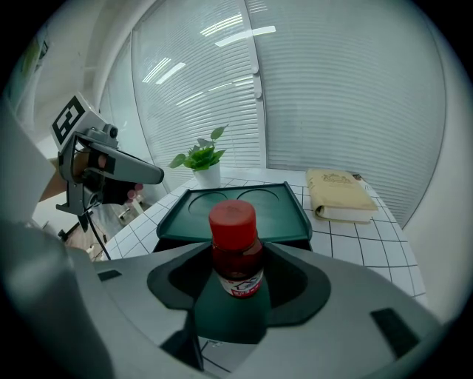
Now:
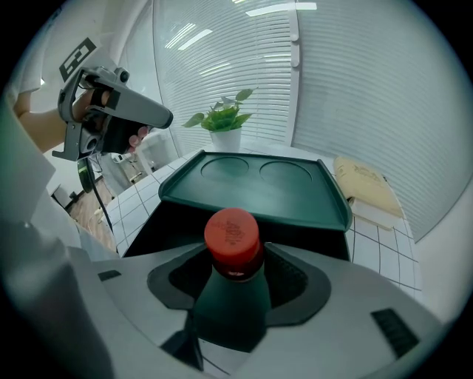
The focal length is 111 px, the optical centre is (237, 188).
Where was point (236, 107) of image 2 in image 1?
[212, 146]
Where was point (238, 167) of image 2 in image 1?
[218, 201]
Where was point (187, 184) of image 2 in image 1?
[179, 222]
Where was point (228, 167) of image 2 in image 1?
[211, 202]
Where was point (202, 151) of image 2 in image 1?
[188, 190]
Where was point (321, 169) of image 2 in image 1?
[286, 190]
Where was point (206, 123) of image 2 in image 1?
[188, 162]
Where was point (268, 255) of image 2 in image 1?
on the gripper
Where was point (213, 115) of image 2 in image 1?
[193, 155]
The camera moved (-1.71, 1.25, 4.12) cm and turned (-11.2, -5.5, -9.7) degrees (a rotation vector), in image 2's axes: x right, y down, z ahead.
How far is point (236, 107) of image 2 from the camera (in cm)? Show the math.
Same point in image 1: (212, 146)
Lens distortion: too large to triangulate
Depth ~ 24.6 cm
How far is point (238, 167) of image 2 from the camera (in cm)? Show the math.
Same point in image 1: (218, 201)
Lens distortion: small
Without the rotation = (218, 201) rotated by (11.2, 5.5, 9.7) degrees = (229, 177)
Disparity in y = 177 - 167 = 10 px
Pixels from centre = 177 - 188 = -11 px
Depth = (focal length * move down - pixels from centre * move ahead) / disparity = (111 * 1.25 - (-11) * 4.12) / 10 = (138.75 - (-45.32)) / 10 = 184.07 / 10 = 18.4 cm
